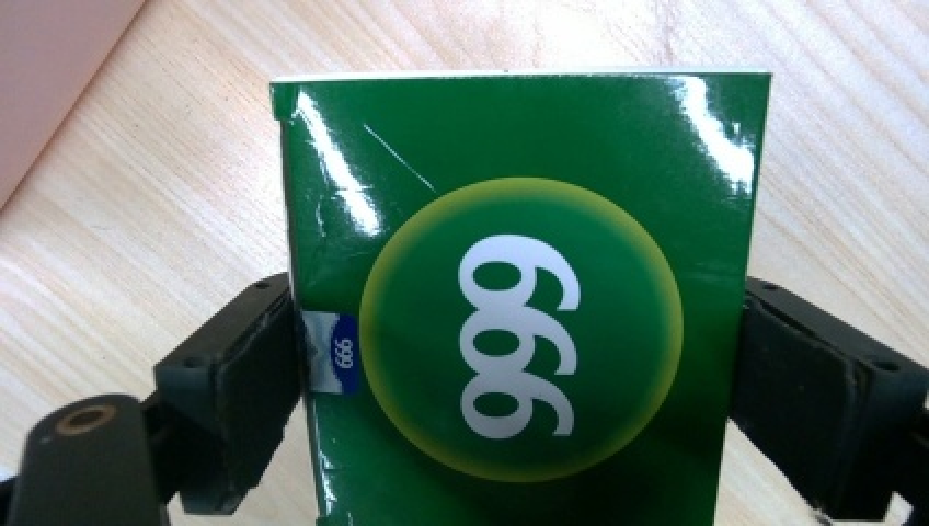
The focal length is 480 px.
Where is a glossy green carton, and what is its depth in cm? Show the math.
Location: (520, 204)
Edges: (296, 299), (741, 299)
Apparent size = 741 − 296 = 445 px
Physical size ≈ 6.5 cm
Distance = focal length × physical size ÷ apparent size = 480 × 6.5 ÷ 445 = 7.0 cm
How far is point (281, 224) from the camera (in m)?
0.157
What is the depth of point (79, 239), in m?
0.162
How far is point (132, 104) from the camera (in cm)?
15.0
